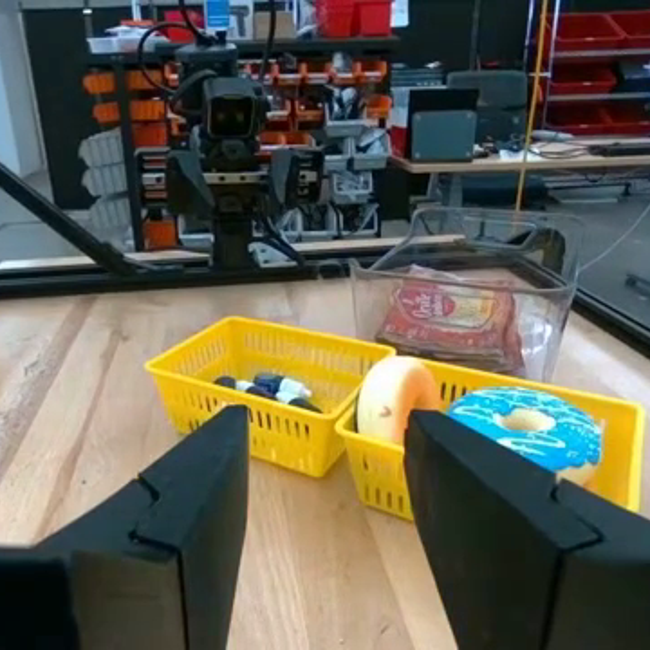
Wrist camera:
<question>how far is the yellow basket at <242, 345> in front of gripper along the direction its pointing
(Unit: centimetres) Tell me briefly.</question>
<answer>It's 36.0 cm.</answer>
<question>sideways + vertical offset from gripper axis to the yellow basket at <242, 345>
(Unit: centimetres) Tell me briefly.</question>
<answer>You'd move 3.2 cm left and 13.1 cm down.</answer>
